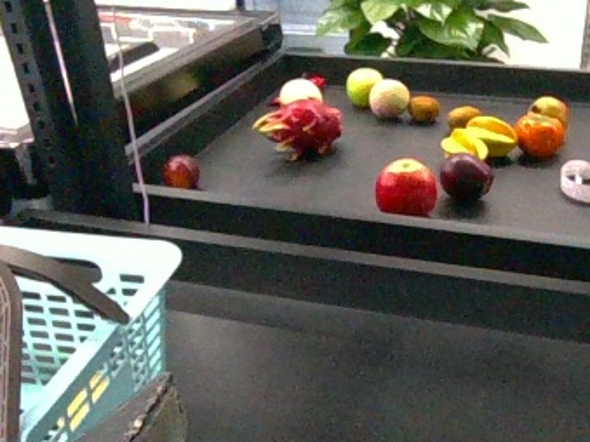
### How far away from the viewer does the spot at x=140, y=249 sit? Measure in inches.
25.3 in

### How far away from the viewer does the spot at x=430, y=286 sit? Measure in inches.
31.0 in

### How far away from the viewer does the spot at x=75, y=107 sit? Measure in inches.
37.8 in

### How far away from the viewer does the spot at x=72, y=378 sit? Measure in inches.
3.0 in

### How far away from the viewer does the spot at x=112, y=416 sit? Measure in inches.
3.5 in

